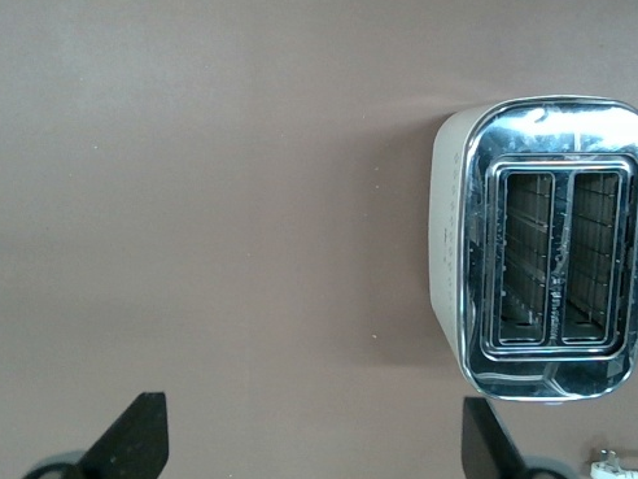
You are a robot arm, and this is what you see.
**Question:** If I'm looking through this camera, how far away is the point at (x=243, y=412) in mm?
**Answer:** 628 millimeters

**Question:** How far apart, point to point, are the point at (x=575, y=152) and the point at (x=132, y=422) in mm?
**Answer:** 354 millimeters

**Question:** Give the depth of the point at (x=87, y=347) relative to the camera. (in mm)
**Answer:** 622 millimeters

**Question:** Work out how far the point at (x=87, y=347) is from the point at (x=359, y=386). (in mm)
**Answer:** 330 millimeters

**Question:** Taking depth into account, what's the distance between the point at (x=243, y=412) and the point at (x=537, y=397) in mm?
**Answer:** 359 millimeters

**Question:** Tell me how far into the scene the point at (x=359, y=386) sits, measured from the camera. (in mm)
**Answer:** 612 millimeters

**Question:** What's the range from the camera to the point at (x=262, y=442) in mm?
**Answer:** 635 millimeters

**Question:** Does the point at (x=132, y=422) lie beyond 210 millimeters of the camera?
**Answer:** nope

